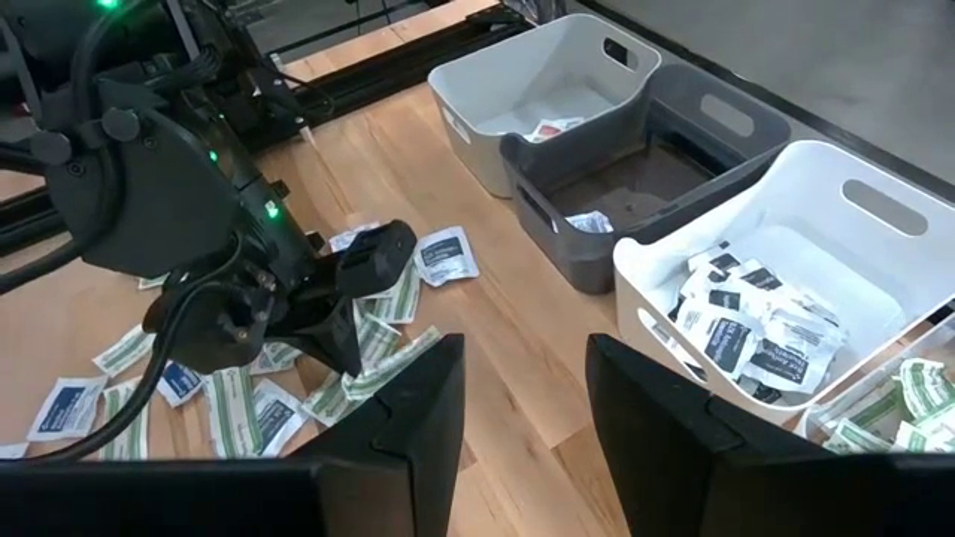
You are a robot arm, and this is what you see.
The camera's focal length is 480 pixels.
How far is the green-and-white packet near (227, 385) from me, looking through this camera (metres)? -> 0.370 metres
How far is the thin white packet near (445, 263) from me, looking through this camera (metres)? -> 0.418 metres
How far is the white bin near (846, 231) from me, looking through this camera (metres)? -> 0.355 metres
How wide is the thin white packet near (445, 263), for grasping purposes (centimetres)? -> 4.8 centimetres
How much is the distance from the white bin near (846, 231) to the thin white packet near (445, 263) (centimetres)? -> 31.1 centimetres
